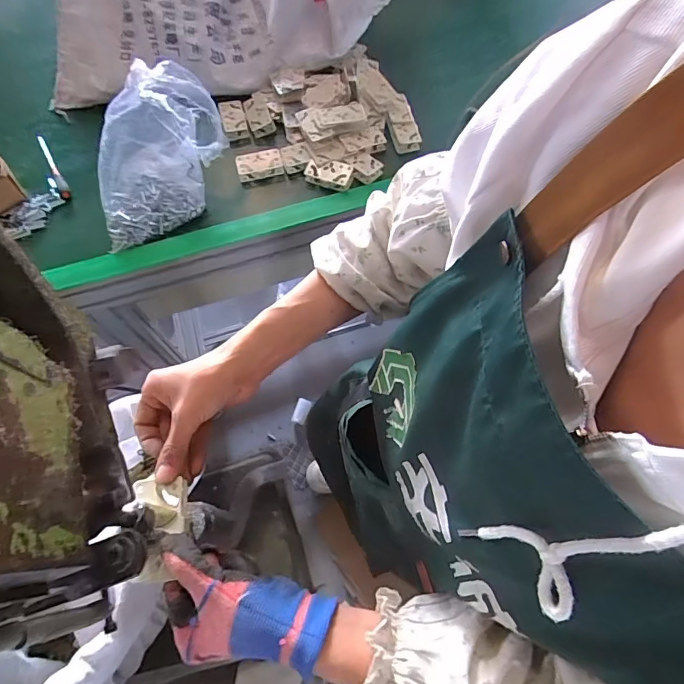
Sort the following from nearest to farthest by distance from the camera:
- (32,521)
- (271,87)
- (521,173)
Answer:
(32,521) → (521,173) → (271,87)

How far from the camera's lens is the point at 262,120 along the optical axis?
82.6 centimetres

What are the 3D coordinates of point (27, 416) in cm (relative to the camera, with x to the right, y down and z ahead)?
(-12.8, 3.0, 18.3)

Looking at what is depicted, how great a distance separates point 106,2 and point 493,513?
106.9 cm

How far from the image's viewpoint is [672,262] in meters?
0.180

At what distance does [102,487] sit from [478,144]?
32.6cm

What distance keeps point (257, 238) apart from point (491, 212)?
54.7 centimetres

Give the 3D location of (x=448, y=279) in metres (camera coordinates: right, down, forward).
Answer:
(0.068, -0.041, 0.289)

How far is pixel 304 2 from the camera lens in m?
0.846

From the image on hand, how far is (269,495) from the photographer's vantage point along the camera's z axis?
1291 millimetres

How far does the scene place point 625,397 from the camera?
211 millimetres

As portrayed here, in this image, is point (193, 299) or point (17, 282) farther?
point (193, 299)

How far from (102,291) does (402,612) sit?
0.651 meters

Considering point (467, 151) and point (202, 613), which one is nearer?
point (467, 151)

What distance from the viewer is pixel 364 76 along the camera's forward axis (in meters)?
0.846

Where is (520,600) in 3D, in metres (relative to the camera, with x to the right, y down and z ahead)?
(0.102, 0.148, 0.257)

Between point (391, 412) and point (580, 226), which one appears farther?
point (391, 412)

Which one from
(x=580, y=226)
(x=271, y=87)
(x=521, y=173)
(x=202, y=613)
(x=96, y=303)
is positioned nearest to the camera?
(x=580, y=226)

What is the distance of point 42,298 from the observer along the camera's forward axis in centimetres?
22.8

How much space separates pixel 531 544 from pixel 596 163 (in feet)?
0.596

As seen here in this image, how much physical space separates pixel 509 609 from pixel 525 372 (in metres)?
0.167

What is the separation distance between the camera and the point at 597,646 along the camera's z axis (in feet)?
0.721

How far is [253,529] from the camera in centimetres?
121.1
